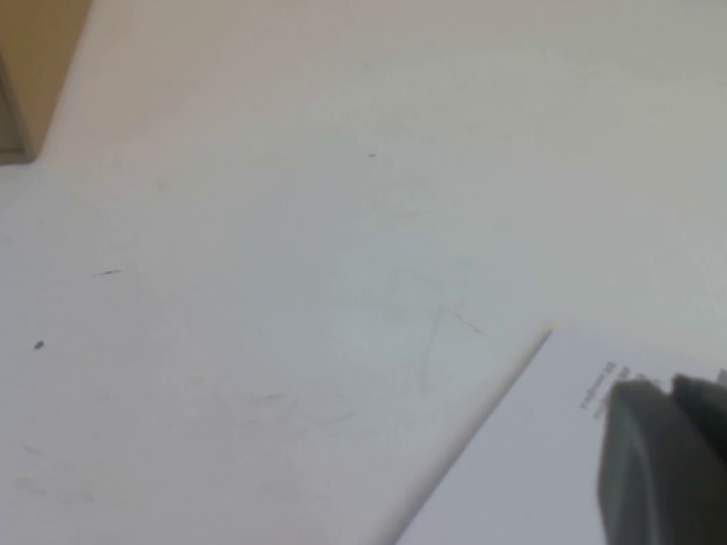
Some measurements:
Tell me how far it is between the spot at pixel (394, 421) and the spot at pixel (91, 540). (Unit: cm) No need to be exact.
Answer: 11 centimetres
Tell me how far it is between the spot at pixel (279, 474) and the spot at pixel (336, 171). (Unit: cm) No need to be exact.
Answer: 18 centimetres
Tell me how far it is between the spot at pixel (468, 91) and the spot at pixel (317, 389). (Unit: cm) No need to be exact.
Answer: 24 centimetres
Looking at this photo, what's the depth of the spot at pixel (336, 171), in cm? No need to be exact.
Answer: 41 centimetres
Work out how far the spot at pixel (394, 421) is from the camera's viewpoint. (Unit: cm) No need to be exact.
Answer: 29 centimetres
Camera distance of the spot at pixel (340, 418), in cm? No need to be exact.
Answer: 29 centimetres
